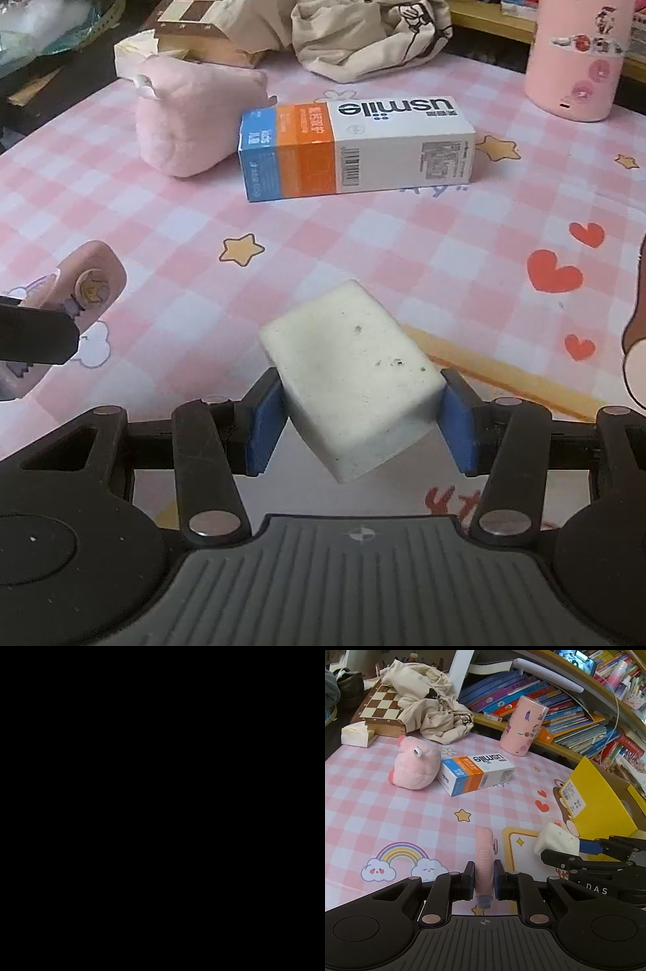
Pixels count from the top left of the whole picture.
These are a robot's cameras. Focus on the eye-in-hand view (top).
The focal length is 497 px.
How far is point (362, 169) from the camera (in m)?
0.303
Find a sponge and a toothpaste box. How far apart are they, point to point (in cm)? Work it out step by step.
Sponge: pixel (356, 374), depth ≈ 13.2 cm
Toothpaste box: pixel (356, 148), depth ≈ 29.2 cm
Difference in the image plane ≈ 9.8 cm
Depth difference = 29.2 − 13.2 = 16.0 cm
Distance = √(difference in the image plane² + depth difference²) = √(9.8² + 16.0²) = 18.8 cm
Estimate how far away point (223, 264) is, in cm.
27.2
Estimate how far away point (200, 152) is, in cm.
30.3
